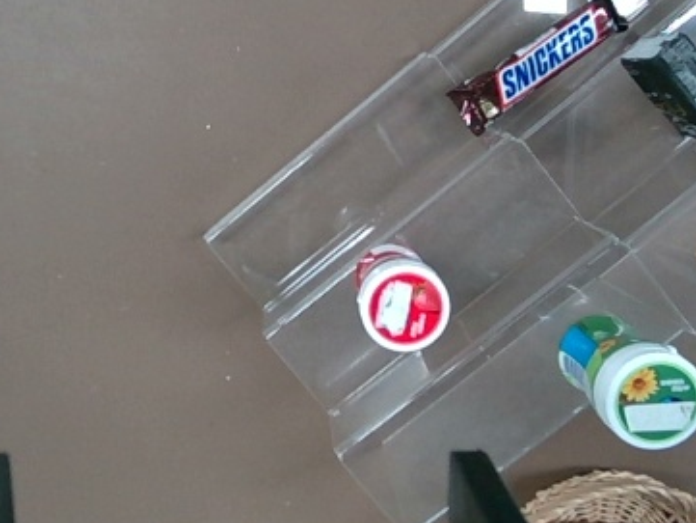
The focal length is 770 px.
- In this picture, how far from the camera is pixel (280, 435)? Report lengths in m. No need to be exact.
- 0.63 meters
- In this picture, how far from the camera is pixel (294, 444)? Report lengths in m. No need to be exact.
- 0.64 meters
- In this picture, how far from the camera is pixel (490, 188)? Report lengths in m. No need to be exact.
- 0.60 meters
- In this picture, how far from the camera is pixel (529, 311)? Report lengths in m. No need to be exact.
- 0.56 meters
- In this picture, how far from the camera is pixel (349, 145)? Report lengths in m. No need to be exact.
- 0.59 meters
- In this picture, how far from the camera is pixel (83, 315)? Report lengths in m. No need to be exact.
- 0.61 meters
